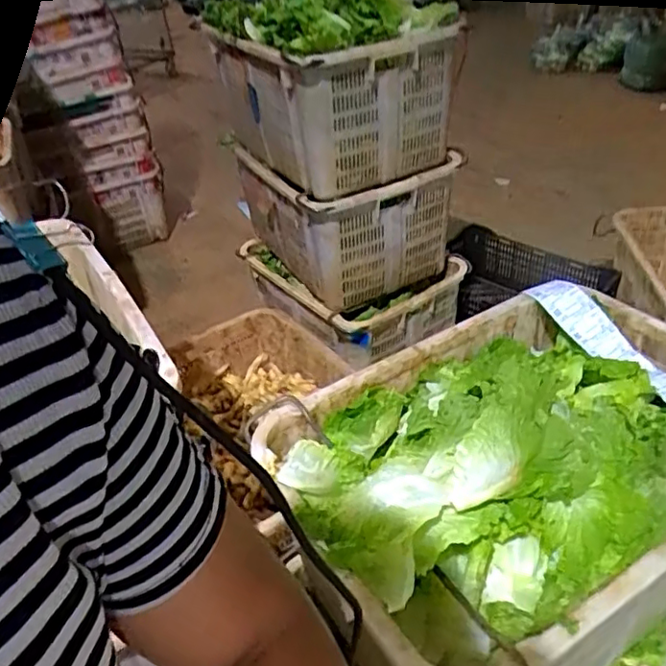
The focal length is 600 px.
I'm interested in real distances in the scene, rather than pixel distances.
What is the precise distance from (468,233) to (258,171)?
818mm

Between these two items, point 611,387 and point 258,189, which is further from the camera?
point 258,189

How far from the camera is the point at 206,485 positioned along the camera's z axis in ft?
0.988

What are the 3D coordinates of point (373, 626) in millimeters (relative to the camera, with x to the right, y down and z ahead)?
(42, 301, 618)

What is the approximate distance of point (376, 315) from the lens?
1.685 meters

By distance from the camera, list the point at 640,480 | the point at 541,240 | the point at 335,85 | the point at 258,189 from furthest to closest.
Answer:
the point at 541,240 → the point at 258,189 → the point at 335,85 → the point at 640,480

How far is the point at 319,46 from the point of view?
1209mm

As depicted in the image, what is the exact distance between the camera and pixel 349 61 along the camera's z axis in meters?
1.229

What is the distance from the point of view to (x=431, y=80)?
139.0cm

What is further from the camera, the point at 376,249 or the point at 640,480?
the point at 376,249

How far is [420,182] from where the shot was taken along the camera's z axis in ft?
5.036

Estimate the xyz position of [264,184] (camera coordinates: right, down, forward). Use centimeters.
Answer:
(-18.6, -40.3, 163.9)

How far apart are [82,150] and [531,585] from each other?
245.6cm

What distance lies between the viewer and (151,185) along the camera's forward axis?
2.522 metres

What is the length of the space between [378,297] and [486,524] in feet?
3.468

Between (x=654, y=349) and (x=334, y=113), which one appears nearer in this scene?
(x=654, y=349)

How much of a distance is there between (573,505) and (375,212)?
929 millimetres

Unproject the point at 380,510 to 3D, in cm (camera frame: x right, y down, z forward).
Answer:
(5.4, 20.3, 69.0)

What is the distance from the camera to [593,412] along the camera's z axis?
843mm

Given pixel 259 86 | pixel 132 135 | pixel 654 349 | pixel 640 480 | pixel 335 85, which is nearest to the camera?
pixel 640 480

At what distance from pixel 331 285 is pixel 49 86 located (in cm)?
148.9

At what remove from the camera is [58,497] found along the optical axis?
219 mm

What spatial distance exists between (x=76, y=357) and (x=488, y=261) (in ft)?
6.818
